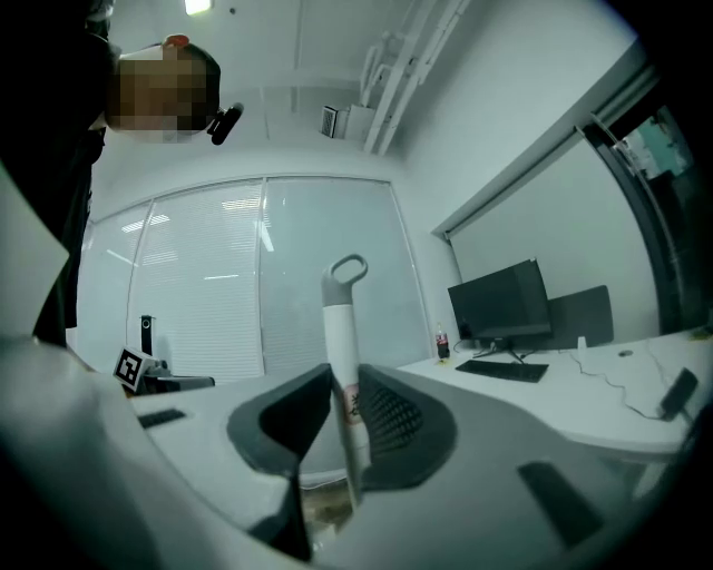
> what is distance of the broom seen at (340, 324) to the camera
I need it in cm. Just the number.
10.2
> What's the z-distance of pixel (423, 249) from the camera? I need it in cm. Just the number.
133.3
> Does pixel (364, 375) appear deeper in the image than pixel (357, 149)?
no
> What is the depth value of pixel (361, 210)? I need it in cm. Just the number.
131.7
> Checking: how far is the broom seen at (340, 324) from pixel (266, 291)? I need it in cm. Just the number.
104.3
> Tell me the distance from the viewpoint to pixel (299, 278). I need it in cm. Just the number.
106.9
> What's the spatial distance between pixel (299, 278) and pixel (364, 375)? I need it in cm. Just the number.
103.5
